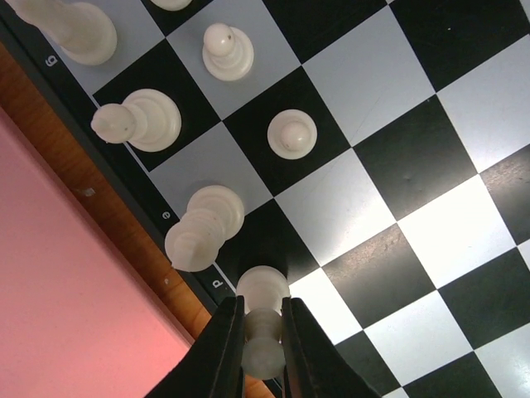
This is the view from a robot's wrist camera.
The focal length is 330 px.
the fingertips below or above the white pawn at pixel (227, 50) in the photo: Below.
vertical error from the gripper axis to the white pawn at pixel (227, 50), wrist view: Up 7.1 cm.
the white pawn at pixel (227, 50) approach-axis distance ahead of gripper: 1.9 cm.
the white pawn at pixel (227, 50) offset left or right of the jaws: Left 1.0 cm.
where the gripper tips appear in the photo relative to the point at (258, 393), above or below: Above.
